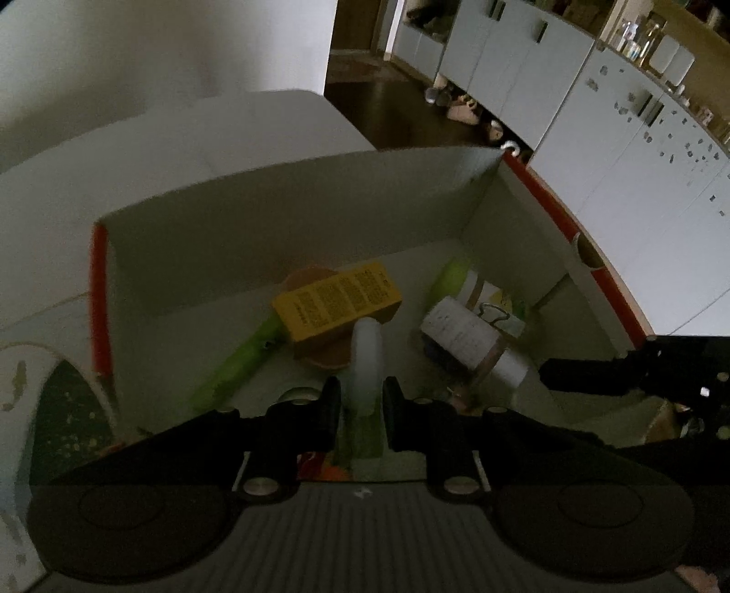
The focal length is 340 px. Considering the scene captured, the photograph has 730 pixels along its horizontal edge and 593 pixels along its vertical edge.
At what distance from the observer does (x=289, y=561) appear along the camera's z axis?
0.040 metres

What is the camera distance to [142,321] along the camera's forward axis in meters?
0.183

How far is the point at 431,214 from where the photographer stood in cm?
26.2

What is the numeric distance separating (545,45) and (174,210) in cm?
197.5

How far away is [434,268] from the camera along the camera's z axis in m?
0.286

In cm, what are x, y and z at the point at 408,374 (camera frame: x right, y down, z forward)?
(3.2, 5.0, 23.3)

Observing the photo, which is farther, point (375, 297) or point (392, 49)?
point (392, 49)

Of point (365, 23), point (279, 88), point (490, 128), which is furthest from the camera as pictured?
point (365, 23)

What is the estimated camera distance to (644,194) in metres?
1.098

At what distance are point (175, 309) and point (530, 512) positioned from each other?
24.3 cm

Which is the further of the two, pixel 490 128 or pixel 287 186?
pixel 490 128

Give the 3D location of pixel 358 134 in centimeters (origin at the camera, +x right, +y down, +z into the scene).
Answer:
(-0.4, -20.7, 38.3)

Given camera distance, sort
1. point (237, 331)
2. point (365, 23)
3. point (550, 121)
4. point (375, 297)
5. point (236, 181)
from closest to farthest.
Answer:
point (236, 181), point (375, 297), point (237, 331), point (550, 121), point (365, 23)

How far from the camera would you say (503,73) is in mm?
1533

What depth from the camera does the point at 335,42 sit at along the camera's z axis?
2.167m

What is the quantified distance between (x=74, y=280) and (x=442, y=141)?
1952 mm

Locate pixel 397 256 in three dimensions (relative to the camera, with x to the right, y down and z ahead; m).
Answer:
(0.030, -0.040, 0.286)

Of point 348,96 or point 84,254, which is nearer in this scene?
point 84,254

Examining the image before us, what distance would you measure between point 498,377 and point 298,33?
1175 mm

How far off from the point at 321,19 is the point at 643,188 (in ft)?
4.928

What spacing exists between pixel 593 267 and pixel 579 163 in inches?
66.06

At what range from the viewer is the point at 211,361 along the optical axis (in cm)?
21.3

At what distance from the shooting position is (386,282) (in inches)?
8.08
